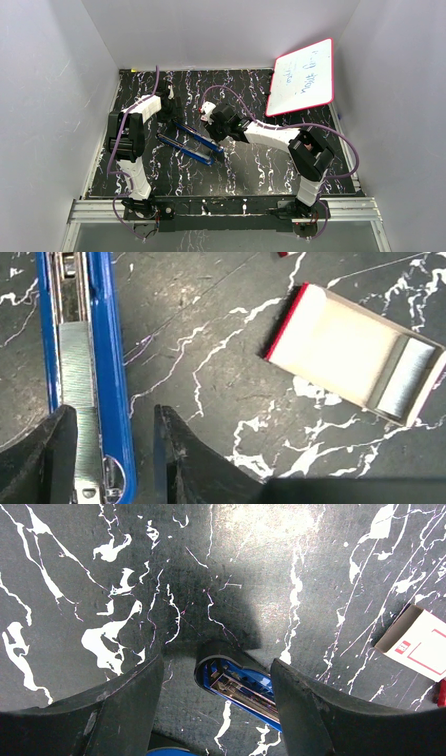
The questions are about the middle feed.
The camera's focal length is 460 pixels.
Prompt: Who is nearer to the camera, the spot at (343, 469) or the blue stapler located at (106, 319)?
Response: The nearer one is the blue stapler located at (106, 319).

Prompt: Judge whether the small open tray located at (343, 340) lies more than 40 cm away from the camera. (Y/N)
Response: N

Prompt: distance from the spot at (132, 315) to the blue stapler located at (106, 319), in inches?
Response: roughly 0.6 in

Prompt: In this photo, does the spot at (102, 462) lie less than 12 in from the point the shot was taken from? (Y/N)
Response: Y

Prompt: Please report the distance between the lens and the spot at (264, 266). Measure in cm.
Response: That's 21.3 cm.

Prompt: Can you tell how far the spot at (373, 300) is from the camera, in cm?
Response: About 22.5 cm.

